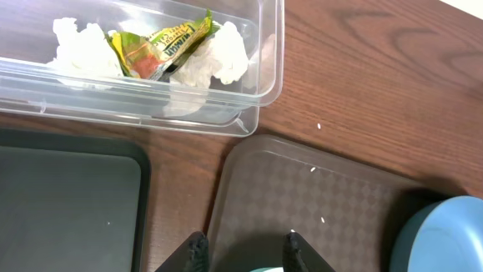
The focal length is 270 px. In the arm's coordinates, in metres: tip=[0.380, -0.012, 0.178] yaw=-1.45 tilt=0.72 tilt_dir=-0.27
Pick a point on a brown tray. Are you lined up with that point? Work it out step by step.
Brown tray: at (294, 188)
Where the gripper would land if it went straight down: (183, 218)
Offset right in the picture ~ 0.121 m
Offset up in the picture ~ 0.032 m
Picture right, in the arm's axes = (cos(yaw), sin(yaw)) = (cos(-1.45), sin(-1.45)) = (0.121, -0.993)
Picture up, in the arm's axes = (-sin(yaw), cos(yaw)) = (0.993, 0.121)
Move = offset right * picture right + offset up * picture up = 0.121 * (0.121, -0.993) + 0.032 * (0.993, 0.121) = (0.046, -0.116) m
Goal = tip + move = (0.380, -0.012) + (0.046, -0.116) = (0.426, -0.128) m
Distance to move = sqrt(0.046**2 + (-0.116)**2) = 0.125 m
Lined up (within 0.02 m)? 0.125 >= 0.02, so no
